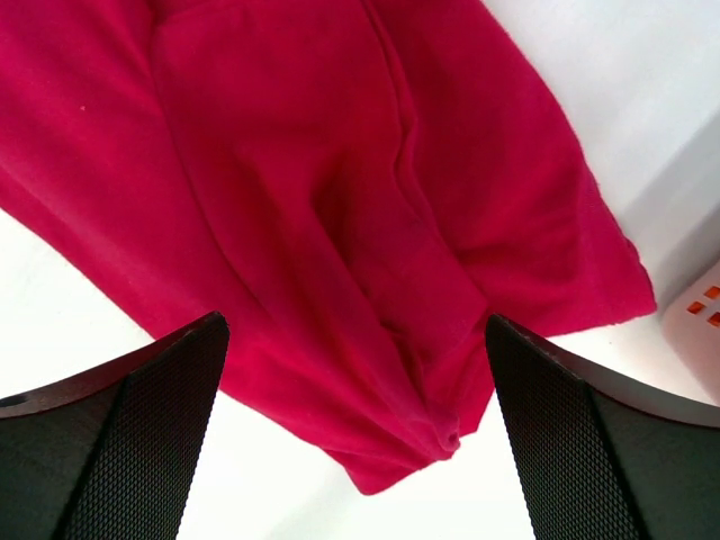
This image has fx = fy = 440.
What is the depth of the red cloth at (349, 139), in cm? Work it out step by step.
Real size ~ 18.4 cm
Edges: (120, 305), (501, 30)
Apparent size = sqrt((501 - 120)**2 + (305 - 30)**2) = 470 px
Depth = focal length * real size / apparent size = 440 * 18.4 / 470 = 17.2 cm
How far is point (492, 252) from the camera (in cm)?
19.0
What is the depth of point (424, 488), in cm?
27.1
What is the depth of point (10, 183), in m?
0.161
